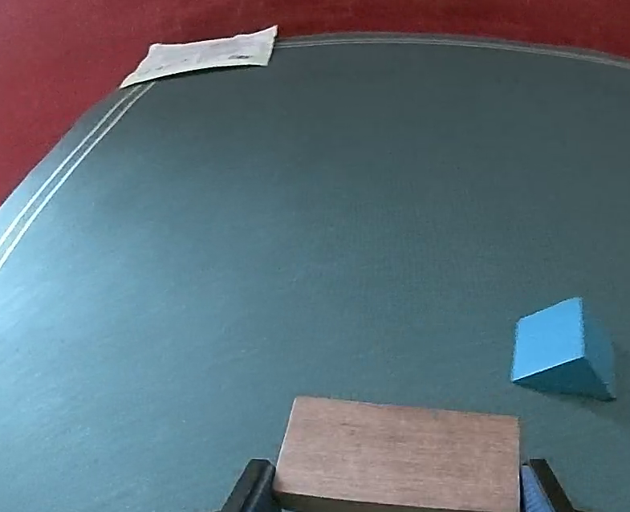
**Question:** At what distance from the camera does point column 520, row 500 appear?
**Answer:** ~9.3 centimetres

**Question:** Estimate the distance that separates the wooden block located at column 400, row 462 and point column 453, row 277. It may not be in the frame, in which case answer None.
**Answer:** ~8.9 centimetres

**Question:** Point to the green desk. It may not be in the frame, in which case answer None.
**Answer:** column 319, row 225

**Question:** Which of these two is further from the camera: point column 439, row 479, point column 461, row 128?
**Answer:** point column 461, row 128

